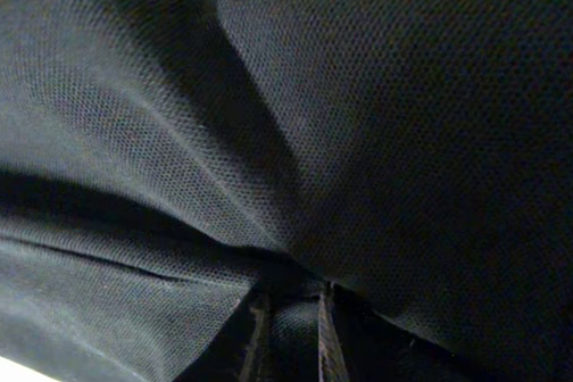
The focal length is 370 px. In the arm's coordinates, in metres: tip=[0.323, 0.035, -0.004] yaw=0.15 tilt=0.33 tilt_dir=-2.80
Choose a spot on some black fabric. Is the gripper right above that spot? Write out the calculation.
Black fabric: at (391, 138)
Where the gripper would land: (294, 313)
Error right in the image ~ 0.019 m
Error up in the image ~ 0.050 m
Image right, in the arm's axes = (cos(yaw), sin(yaw)) = (cos(0.15), sin(0.15)) = (0.989, 0.149)
Image up, in the arm's axes = (-sin(yaw), cos(yaw)) = (-0.149, 0.989)
Move = error right * image right + error up * image up = 0.019 * (0.989, 0.149) + 0.050 * (-0.149, 0.989) = (0.011, 0.052) m
Goal = tip + move = (0.323, 0.035) + (0.011, 0.052) = (0.334, 0.087) m
Distance to move = sqrt(0.011**2 + 0.052**2) = 0.053 m
Lined up (within 0.02 m)? 0.053 >= 0.02, so no
